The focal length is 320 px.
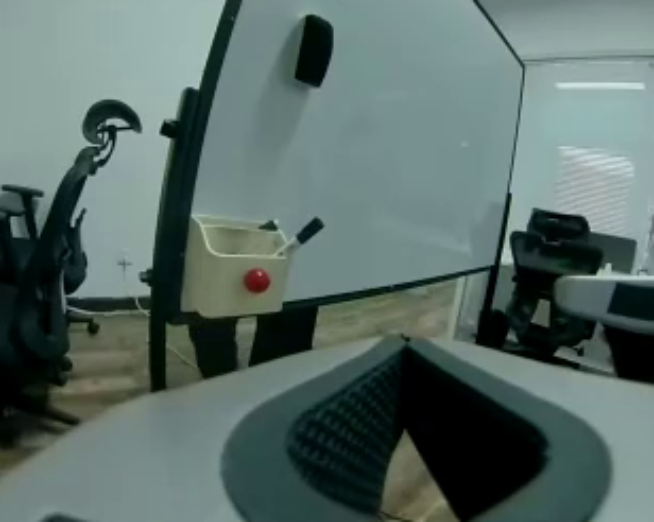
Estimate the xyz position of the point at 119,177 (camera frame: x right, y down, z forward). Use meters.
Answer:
(-1.319, -0.458, 1.889)

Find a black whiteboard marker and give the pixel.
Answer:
(302,236)

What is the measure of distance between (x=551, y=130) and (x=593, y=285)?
8.250ft

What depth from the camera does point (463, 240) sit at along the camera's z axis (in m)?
0.985

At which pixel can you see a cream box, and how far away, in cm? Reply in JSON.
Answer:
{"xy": [241, 264], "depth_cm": 40.3}

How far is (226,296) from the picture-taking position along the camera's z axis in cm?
40.7

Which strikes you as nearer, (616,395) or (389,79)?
(616,395)

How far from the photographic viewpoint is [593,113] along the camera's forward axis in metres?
1.641

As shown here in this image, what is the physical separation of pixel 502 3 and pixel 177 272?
3.322m

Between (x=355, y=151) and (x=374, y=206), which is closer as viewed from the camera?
(x=355, y=151)

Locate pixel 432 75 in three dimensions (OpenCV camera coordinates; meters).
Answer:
(0.247, -0.453, 0.666)

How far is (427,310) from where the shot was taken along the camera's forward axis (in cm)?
302.7

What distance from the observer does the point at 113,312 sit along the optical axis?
2.089 metres

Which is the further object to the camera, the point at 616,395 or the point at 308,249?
the point at 308,249

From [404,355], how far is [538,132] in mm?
2640

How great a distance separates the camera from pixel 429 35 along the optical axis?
2.031ft

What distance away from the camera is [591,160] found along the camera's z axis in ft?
5.607

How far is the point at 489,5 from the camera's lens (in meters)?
2.105

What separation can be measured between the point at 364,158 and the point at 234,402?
0.591 meters
